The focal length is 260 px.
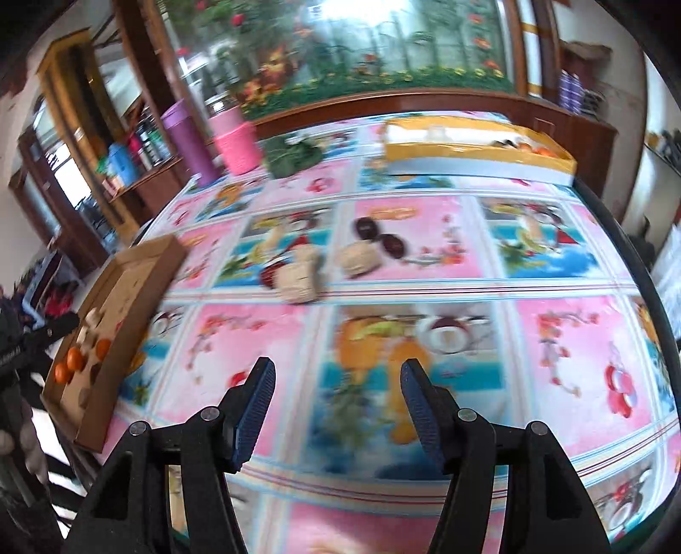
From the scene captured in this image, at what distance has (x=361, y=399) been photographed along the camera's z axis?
0.158 m

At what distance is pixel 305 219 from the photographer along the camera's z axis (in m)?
0.304

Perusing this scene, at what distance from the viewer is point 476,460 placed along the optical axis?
0.173 feet

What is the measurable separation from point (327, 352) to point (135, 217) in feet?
7.764

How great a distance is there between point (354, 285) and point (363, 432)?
121 millimetres

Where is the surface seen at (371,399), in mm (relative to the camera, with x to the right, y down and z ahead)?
(22, 67, 156)

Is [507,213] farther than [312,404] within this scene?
Yes

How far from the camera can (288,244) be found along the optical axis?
28.1 cm

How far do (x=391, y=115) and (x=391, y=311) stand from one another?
0.519 meters

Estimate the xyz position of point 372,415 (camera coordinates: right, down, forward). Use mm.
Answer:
(22, 75, 149)

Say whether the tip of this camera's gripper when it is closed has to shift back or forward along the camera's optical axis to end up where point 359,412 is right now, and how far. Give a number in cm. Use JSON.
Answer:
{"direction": "forward", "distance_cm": 2.3}

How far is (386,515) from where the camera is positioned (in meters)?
0.104

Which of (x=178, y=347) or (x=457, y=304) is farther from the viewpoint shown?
(x=178, y=347)

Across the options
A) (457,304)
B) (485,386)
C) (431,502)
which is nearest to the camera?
(431,502)

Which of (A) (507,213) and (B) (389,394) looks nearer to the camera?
(B) (389,394)

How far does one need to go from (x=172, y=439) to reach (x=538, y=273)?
26.9 centimetres

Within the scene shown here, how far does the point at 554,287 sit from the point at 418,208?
6.56 inches

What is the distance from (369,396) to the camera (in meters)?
0.158

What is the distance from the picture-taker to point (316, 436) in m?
0.147

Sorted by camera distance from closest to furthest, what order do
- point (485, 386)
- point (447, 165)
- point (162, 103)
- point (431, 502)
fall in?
point (431, 502)
point (485, 386)
point (447, 165)
point (162, 103)

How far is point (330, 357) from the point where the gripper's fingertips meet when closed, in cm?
5.6

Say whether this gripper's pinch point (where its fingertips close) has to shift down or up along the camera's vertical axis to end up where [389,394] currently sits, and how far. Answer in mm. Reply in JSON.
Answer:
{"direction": "down", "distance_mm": 27}

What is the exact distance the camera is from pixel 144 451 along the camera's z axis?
0.051 meters

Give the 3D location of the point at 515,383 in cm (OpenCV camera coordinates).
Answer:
(11.7, 5.9, 13.5)

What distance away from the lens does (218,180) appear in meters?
0.524

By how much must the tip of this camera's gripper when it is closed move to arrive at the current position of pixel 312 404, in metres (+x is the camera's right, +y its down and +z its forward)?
(-0.017, 0.037, 0.033)

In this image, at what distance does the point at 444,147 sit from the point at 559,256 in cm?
18.8
